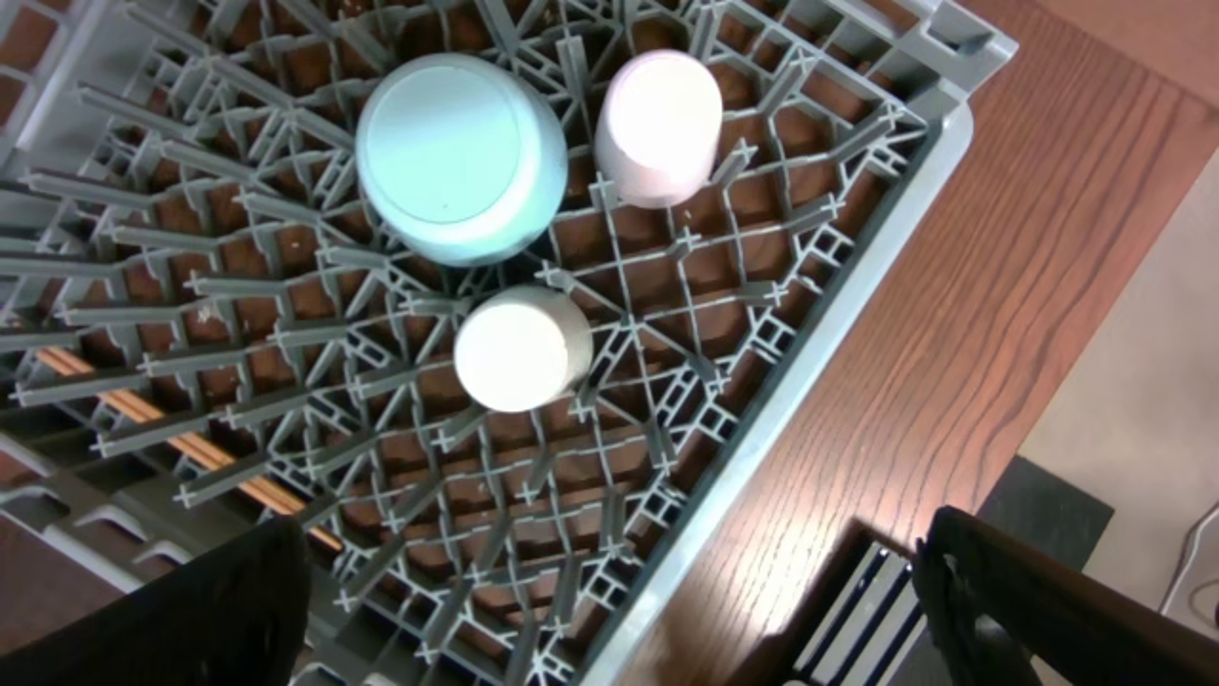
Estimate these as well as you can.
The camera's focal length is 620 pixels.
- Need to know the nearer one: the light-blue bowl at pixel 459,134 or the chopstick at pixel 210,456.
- Should be the light-blue bowl.
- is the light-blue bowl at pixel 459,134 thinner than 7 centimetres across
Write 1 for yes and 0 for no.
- 0
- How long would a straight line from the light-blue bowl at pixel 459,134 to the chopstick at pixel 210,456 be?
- It comes to 11.1 inches.
